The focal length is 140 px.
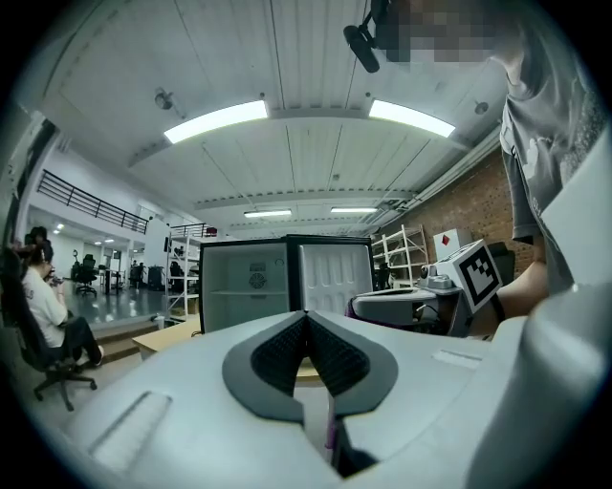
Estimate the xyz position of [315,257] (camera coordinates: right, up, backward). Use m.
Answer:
(0.037, -0.059, -0.544)

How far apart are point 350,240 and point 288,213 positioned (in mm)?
2976

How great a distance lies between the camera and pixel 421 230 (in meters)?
3.144

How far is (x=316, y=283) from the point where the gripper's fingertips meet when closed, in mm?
428

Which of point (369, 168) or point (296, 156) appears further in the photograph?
point (369, 168)

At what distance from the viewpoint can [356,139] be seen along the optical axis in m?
1.802

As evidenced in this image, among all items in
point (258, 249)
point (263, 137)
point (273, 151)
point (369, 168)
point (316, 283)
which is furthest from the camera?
point (369, 168)

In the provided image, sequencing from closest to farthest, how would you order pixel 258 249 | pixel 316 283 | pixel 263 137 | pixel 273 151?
pixel 316 283 < pixel 258 249 < pixel 263 137 < pixel 273 151

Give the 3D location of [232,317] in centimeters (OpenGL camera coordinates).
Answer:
(-39.1, -40.9, -67.9)

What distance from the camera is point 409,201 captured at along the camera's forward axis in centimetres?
319.8

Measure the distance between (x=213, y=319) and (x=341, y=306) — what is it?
1.843 ft

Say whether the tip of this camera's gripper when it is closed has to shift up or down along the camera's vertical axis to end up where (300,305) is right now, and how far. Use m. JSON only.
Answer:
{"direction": "down", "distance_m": 0.165}

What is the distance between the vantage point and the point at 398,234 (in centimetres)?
332.5

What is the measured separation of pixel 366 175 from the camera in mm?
2654

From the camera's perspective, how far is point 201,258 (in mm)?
558

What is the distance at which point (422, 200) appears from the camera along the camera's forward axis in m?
2.892

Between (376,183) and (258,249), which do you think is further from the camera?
(376,183)

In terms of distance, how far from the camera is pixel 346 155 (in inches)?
83.88

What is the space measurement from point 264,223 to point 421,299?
4585 millimetres

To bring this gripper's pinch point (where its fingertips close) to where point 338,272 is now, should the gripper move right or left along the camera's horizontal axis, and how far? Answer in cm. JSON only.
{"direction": "right", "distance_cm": 12.9}

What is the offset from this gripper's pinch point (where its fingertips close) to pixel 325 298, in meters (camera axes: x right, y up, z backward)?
(0.069, -0.162, -0.415)

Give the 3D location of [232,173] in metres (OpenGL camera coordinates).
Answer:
(-1.339, 1.273, -2.359)

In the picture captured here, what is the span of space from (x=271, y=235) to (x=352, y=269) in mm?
4150

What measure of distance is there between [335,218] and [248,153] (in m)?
3.078

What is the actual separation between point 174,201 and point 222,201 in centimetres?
112.1

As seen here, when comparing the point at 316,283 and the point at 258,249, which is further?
the point at 258,249

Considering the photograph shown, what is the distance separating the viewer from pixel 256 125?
4.890 feet
